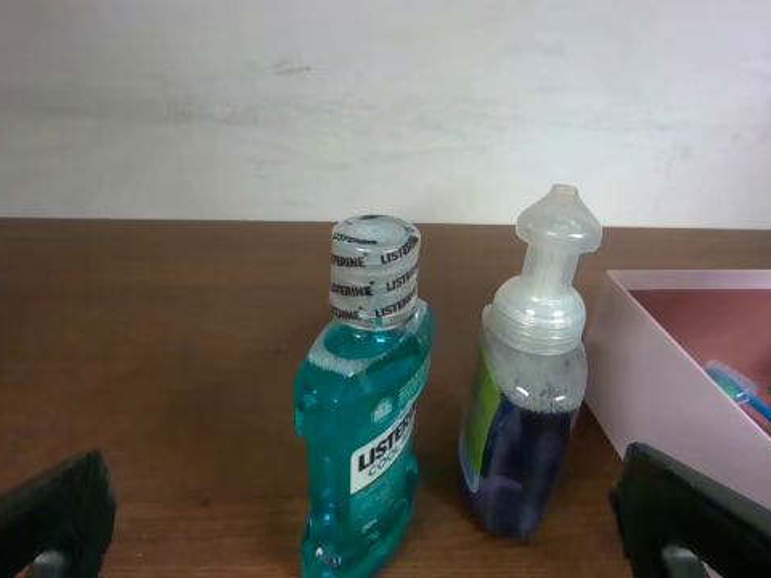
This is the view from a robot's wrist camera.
Q1. Estimate how much forward motion is left before the fingertips draw even with the teal mouthwash bottle at pixel [358, 384]. Measure in millimeters. Just the number.
A1. 77

Q2. Estimate how far the teal mouthwash bottle at pixel [358, 384] sits to the left or right of the gripper tips. Measure in millimeters. Just the number. Count right as positive.
A2. -3

